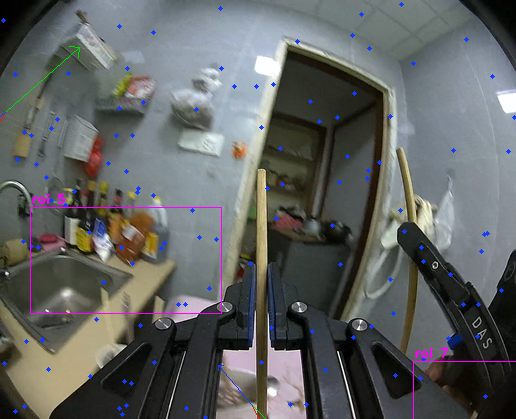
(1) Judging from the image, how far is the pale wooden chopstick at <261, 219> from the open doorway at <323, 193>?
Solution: Best guess: 1992 mm.
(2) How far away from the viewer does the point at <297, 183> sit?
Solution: Depth: 2164 mm.
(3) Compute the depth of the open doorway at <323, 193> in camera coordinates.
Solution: That's 2004 mm.
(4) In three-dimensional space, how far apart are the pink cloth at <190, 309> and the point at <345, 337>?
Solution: roughly 477 mm
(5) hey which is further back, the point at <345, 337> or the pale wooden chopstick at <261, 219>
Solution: The pale wooden chopstick at <261, 219>, I'd say.
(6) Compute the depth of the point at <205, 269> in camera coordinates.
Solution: Its depth is about 796 mm.
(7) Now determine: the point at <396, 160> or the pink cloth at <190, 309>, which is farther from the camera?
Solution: Looks like the point at <396, 160>.
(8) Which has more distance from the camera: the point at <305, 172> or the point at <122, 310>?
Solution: The point at <305, 172> sits farther back.
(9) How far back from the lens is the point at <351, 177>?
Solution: I'd say 1502 mm.
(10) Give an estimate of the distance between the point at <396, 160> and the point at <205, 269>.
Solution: Around 1128 mm.
